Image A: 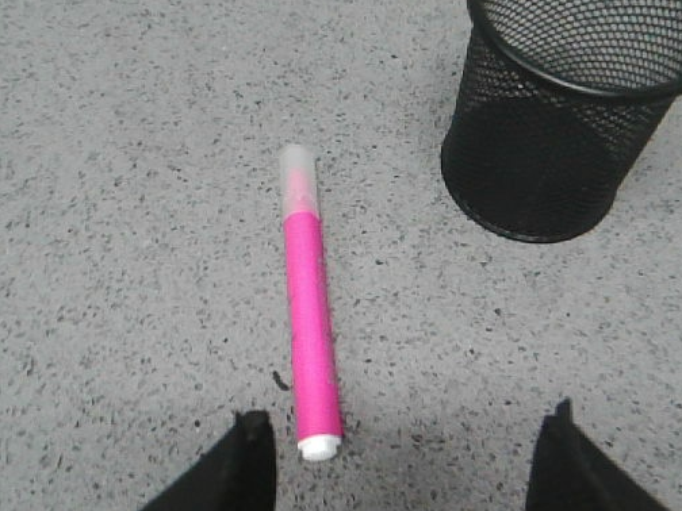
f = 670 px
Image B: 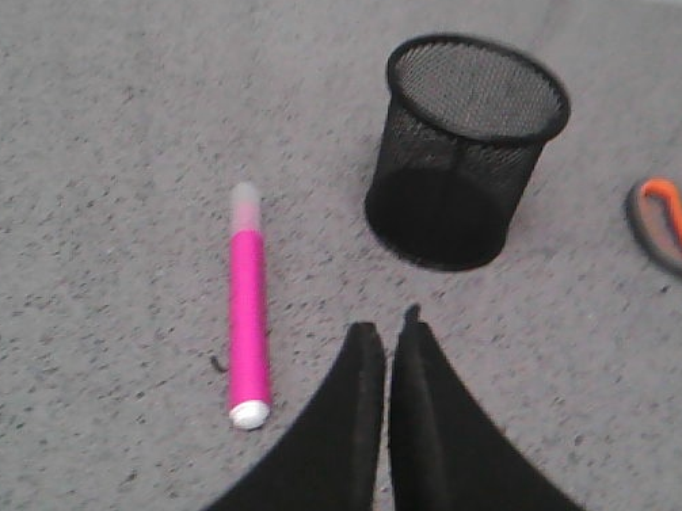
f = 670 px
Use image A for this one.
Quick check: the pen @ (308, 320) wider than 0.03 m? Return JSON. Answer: {"answer": false}
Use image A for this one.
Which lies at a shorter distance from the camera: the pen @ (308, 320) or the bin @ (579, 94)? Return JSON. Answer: {"answer": "bin"}
